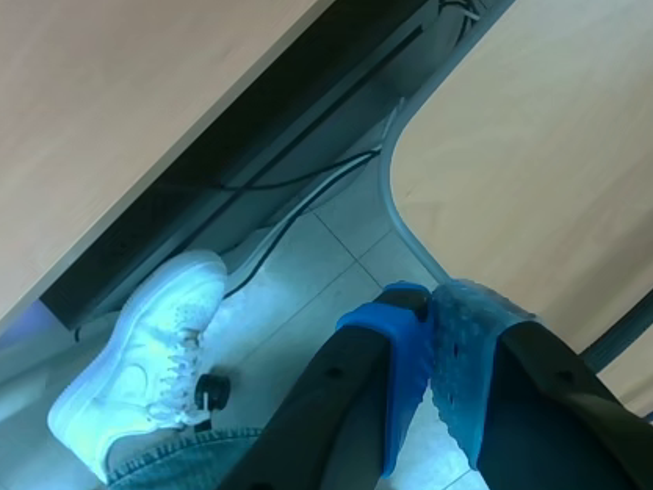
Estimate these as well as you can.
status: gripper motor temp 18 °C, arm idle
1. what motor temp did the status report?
18 °C
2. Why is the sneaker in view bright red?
It isn't red, the sneaker is white.
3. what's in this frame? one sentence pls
A wrist or hand-held camera looks down past a gripper with blue fingertips at two light wood surfaces, with cables, a tiled floor and someone's foot in a white shoe between them.
4. Depth reading at the floor at x=340, y=251? Reply in plain English.
In this image, the depth of the floor at x=340, y=251 is roughly 46.3 in.
5. How far apart, point to point, are the point at x=165, y=49 and the desk at x=58, y=85? Reply in plain English.
The desk at x=58, y=85 lies at a distance from the point at x=165, y=49 of about 3.0 in.
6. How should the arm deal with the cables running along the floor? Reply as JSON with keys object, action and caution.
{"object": "floor cables", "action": "leave in place, or lift gently if they must be moved", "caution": "don't pull or pinch them, they may be plugged in"}
